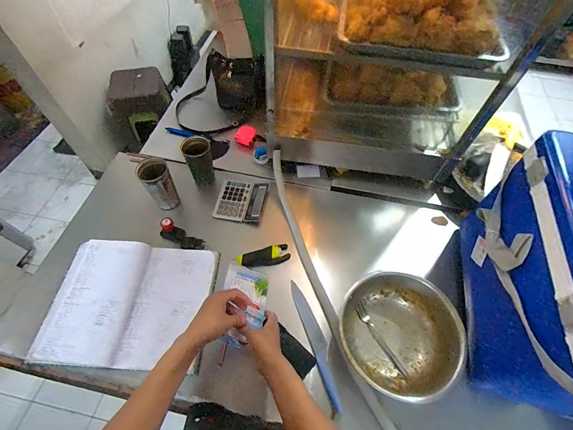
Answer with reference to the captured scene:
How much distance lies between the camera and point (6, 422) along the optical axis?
4.399ft

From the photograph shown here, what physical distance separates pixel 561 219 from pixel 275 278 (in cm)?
61.5

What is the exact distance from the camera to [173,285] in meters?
0.765

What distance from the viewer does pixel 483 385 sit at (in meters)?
0.685

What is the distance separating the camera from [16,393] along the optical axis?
53.63 inches

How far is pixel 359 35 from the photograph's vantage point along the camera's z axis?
664mm

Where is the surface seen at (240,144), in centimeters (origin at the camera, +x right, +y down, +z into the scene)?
(-16.3, -24.5, 103.5)

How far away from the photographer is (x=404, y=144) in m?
0.934

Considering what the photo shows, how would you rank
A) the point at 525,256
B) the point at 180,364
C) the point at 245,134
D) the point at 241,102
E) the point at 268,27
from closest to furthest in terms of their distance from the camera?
the point at 180,364
the point at 525,256
the point at 268,27
the point at 245,134
the point at 241,102

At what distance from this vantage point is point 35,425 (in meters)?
1.365

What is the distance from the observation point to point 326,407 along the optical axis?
26.02 inches

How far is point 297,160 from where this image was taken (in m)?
0.966

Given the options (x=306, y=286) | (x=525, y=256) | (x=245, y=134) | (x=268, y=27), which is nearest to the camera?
(x=525, y=256)

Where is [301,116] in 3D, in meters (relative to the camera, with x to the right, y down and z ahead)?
(0.046, -0.304, 0.916)

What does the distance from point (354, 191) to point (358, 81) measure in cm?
34.4

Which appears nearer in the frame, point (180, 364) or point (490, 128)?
point (180, 364)

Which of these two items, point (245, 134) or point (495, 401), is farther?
point (245, 134)

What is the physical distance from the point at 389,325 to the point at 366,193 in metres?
0.440

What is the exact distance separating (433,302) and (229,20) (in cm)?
108.0

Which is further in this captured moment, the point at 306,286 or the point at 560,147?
the point at 306,286

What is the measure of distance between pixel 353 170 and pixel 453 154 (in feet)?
0.978

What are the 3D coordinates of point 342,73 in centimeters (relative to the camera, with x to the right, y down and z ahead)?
(16.6, -41.6, 87.3)

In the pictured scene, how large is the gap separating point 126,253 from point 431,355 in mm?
836
